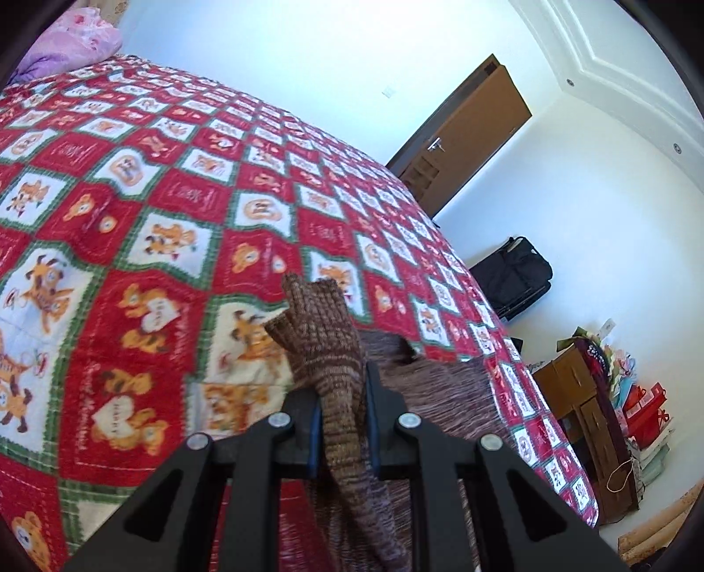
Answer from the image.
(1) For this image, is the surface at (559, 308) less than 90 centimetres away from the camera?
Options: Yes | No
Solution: No
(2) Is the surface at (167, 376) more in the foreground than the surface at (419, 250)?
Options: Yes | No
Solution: Yes
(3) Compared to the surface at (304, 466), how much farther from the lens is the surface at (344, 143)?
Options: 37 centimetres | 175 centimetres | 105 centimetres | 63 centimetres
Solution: 105 centimetres
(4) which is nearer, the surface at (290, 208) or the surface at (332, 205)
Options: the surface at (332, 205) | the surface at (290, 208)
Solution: the surface at (290, 208)
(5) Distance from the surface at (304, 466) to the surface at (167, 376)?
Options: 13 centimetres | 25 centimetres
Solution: 13 centimetres
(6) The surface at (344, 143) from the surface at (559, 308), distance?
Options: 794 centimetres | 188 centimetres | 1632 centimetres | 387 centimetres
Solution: 188 centimetres
